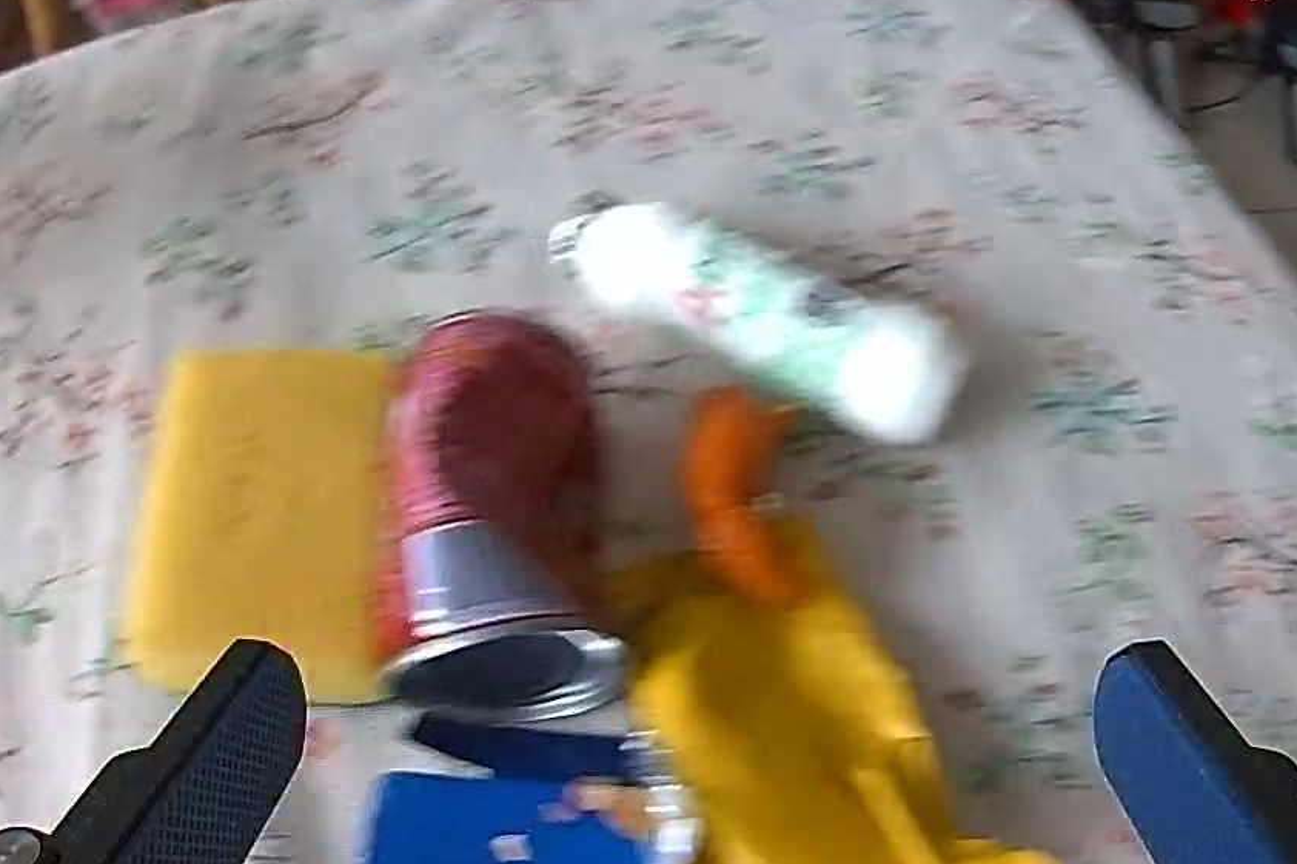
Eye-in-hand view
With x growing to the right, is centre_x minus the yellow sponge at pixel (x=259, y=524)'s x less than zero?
No
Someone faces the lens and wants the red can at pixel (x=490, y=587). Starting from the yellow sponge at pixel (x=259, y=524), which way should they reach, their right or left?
Left
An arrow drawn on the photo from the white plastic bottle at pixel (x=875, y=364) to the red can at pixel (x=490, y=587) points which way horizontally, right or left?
Left
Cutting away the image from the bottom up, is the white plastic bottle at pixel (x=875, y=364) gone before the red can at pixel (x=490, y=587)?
No
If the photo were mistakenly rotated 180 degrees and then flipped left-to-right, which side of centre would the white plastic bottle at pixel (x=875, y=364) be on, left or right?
Right
